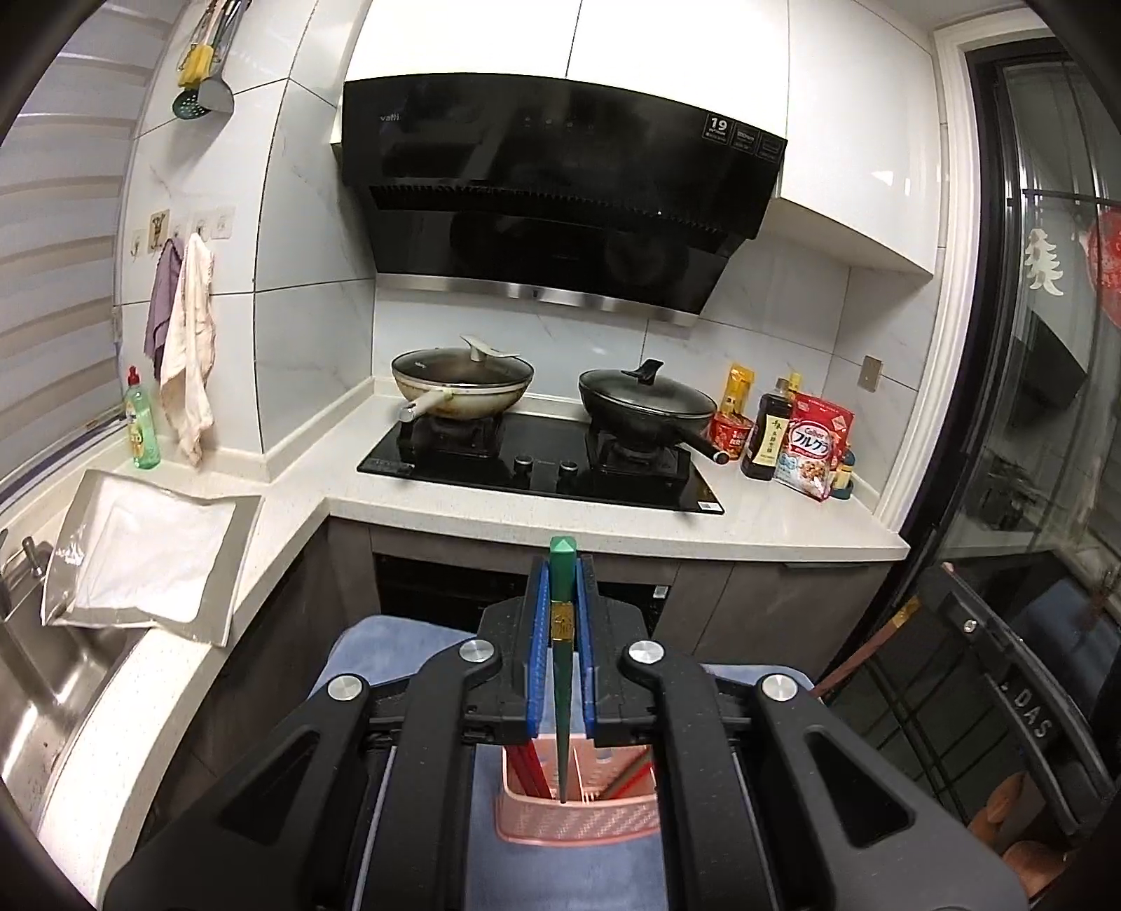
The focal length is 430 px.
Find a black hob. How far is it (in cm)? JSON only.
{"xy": [445, 453], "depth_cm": 91.9}
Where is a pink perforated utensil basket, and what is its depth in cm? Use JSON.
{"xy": [523, 820], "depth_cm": 26.6}
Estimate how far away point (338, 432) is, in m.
0.941
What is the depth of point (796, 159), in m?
0.639
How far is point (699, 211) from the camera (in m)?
0.740
